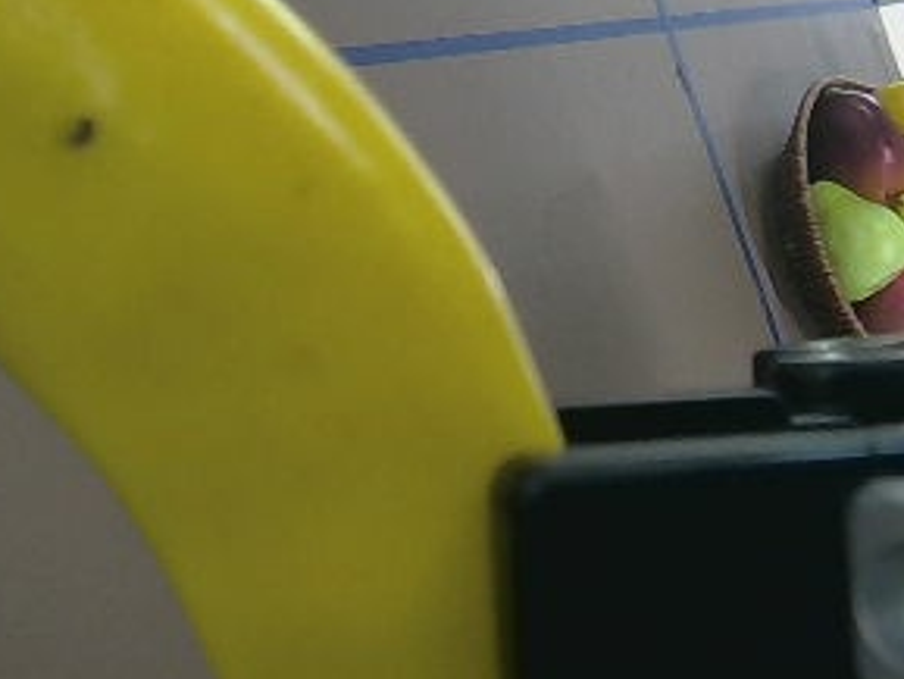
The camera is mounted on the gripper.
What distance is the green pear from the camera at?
978 millimeters

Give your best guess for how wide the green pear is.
53 millimeters

